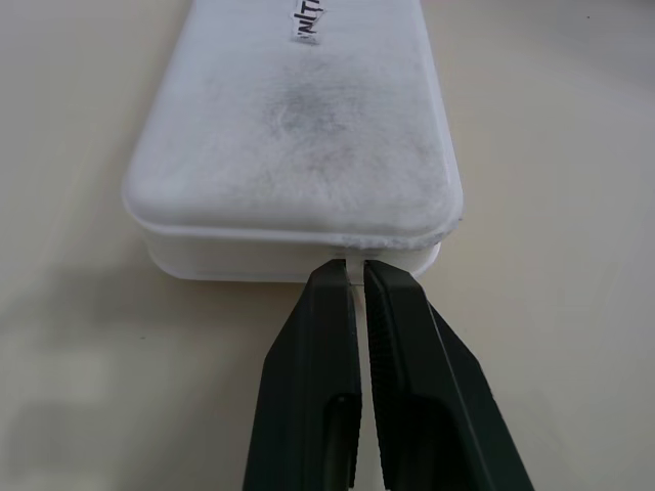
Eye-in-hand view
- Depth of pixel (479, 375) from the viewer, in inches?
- roughly 2.5 in
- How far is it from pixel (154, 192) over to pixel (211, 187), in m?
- roughly 0.013 m
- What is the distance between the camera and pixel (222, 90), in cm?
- roughly 10.6 cm
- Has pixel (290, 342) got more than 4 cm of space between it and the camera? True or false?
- true
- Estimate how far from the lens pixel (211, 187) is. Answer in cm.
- roughly 8.9 cm
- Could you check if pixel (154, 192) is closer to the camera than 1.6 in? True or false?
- false
